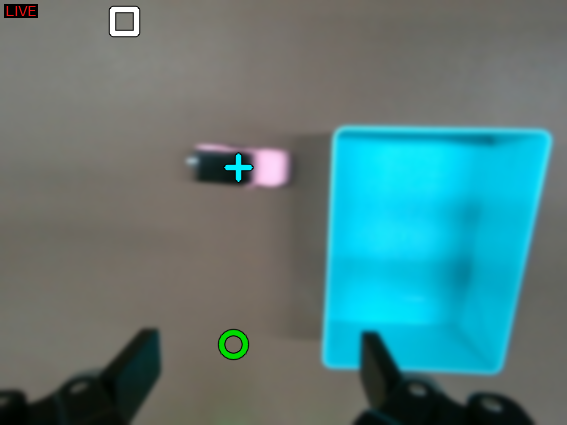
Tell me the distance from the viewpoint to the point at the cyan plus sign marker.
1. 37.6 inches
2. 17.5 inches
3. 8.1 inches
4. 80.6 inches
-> 2.
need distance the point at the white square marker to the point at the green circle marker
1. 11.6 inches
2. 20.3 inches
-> 2.
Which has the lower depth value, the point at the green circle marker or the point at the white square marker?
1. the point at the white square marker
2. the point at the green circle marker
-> 1.
